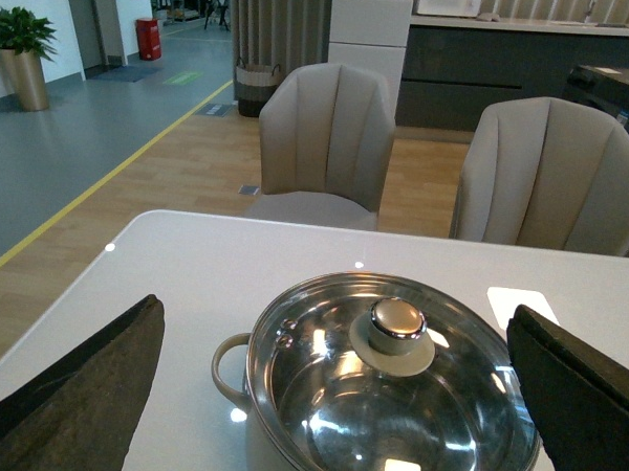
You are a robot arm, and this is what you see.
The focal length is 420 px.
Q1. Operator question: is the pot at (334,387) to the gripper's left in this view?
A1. nope

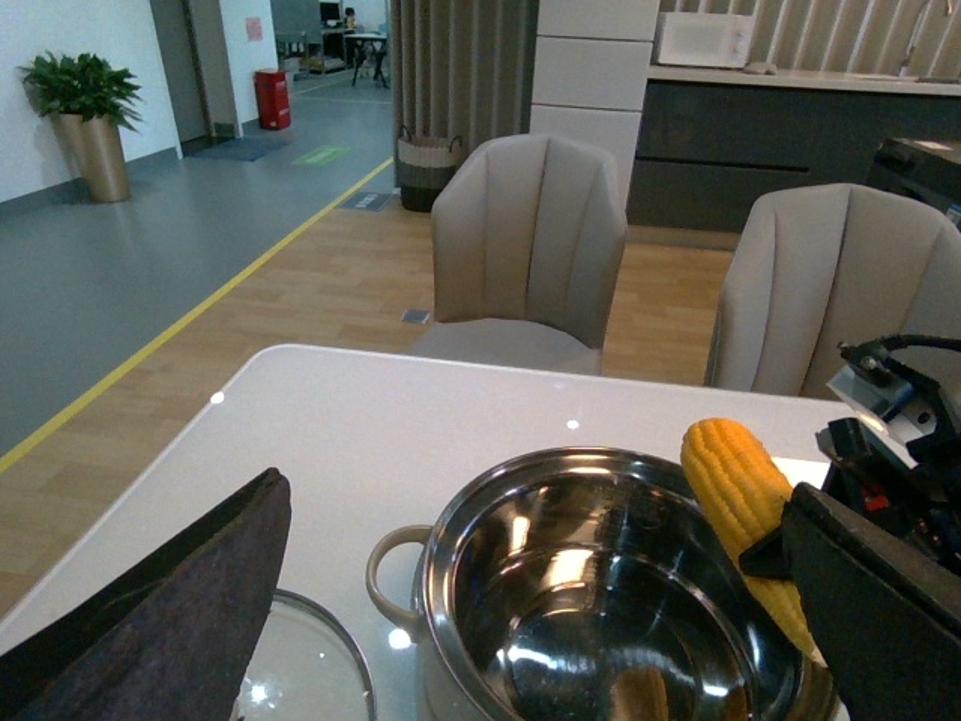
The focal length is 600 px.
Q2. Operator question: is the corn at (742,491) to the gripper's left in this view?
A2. nope

